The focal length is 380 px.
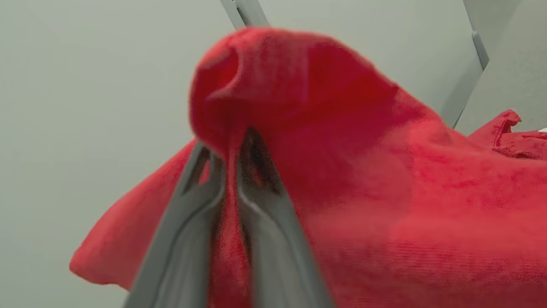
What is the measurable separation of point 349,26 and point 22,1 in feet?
2.18

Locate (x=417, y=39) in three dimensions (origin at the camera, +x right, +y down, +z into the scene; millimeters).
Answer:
(403, -325, 1088)

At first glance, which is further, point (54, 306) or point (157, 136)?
point (157, 136)

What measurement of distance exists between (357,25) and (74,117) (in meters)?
0.66

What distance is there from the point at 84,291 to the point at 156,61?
0.34 meters

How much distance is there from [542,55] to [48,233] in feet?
3.22

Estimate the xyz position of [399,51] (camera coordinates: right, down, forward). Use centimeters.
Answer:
(33.1, -27.2, 101.7)

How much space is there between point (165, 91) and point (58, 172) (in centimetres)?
19.7

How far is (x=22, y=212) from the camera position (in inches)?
16.85

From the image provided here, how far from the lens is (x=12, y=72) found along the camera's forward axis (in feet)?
1.33

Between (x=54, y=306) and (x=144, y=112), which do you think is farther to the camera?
(x=144, y=112)

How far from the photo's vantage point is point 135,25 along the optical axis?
0.52 m

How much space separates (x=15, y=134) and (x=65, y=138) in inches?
2.40

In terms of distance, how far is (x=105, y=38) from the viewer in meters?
0.49

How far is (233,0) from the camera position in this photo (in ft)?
2.15

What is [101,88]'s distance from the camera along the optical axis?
489 millimetres

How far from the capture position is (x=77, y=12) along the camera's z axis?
1.498 feet

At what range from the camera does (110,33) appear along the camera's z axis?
492 millimetres

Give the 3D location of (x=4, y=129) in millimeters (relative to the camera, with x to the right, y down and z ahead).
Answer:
(-318, -27, 405)

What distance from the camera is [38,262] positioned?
44.6cm
